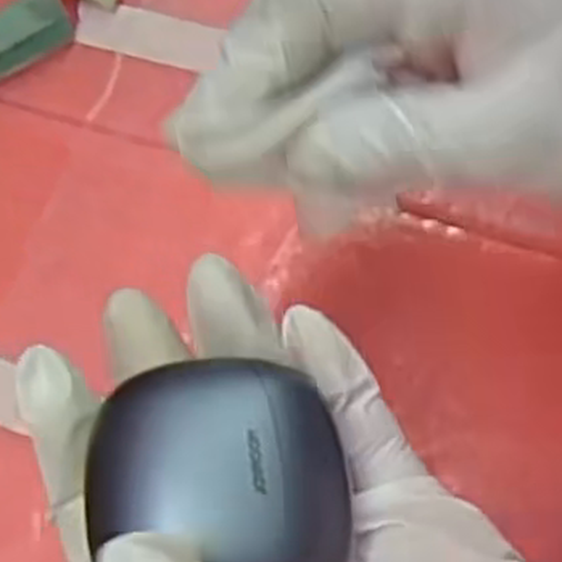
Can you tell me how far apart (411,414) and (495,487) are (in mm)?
35

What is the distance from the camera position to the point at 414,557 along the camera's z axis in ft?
0.645

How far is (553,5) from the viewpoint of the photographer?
0.227 m

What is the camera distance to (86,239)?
13.24 inches

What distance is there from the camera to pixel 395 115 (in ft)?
0.730

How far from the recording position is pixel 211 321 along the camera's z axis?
0.219 m

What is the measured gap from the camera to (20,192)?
34.7 centimetres

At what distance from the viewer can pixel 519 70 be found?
0.724 ft

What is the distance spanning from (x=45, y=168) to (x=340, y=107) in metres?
0.153

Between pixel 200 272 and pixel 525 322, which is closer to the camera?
pixel 200 272

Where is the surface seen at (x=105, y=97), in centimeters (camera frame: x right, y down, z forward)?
(-5.9, -6.2, 36.1)

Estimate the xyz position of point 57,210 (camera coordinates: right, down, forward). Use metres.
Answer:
(-0.072, -0.022, 0.343)

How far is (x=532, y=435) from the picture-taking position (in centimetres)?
30.7

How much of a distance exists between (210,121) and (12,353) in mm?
138

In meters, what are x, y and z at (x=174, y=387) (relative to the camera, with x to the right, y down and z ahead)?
(-0.021, 0.022, 0.204)

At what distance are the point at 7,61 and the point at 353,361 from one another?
0.201m

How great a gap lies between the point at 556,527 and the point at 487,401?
4.5 cm

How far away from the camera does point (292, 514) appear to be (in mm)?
186

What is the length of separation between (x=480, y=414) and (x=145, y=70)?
0.167m
